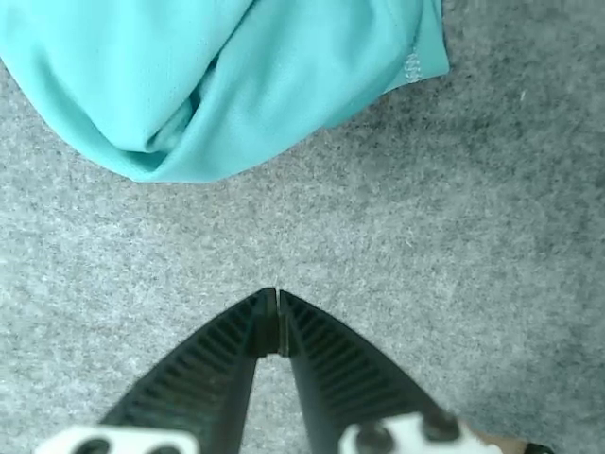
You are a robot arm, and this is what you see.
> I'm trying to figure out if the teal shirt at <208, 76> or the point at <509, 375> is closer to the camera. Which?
the teal shirt at <208, 76>
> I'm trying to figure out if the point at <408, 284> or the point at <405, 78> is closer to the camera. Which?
the point at <405, 78>
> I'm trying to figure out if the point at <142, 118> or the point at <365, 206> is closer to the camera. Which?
the point at <142, 118>
